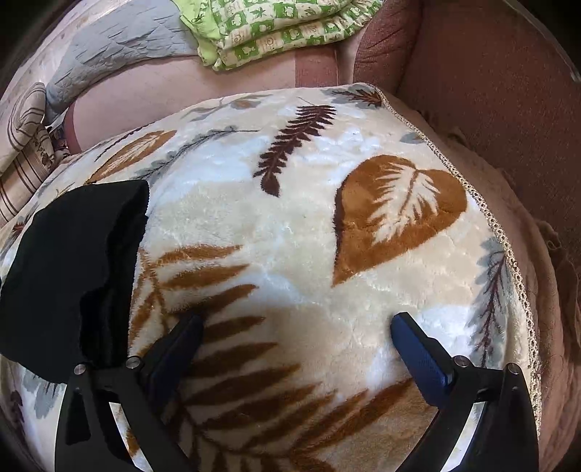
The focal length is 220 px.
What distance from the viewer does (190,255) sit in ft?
0.381

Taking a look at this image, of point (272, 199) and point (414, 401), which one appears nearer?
point (414, 401)

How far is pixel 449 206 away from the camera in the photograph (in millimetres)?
157

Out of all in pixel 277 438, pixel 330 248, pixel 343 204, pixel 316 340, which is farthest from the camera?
pixel 343 204

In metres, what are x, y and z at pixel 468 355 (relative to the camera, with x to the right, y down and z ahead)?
(0.096, 0.058, 0.086)

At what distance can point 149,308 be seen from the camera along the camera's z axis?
9.4 centimetres

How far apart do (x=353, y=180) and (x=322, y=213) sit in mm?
51

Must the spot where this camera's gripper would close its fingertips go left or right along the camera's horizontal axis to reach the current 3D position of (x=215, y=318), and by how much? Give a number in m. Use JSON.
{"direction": "left", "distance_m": 0.042}

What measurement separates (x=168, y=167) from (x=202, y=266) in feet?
0.464

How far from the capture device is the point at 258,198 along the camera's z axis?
0.159 meters

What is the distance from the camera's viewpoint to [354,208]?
15.6 cm

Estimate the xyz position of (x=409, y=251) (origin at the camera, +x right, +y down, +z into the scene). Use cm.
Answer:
(7.3, 0.1, 13.2)

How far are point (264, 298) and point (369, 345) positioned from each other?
0.190 ft

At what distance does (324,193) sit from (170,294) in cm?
12.7

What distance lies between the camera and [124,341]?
80mm

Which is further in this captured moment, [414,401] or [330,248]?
[330,248]

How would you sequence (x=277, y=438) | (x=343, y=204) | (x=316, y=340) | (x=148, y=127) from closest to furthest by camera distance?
1. (x=277, y=438)
2. (x=316, y=340)
3. (x=343, y=204)
4. (x=148, y=127)

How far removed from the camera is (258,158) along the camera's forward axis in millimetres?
189

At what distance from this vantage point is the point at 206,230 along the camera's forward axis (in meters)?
0.129

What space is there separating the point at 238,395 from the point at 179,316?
49 mm

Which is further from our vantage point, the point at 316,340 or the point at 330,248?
the point at 330,248

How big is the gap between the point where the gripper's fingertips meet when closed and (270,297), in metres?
0.024

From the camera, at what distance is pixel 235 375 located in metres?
0.089

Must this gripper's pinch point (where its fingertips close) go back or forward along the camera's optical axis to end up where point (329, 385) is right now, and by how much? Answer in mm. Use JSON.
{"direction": "back", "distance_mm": 43}

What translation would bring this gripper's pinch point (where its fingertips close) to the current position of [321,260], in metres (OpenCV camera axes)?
(0.014, -0.031, 0.000)

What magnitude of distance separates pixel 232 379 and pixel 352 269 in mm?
87

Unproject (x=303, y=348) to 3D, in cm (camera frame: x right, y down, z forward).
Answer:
(0.4, 4.6, 9.8)
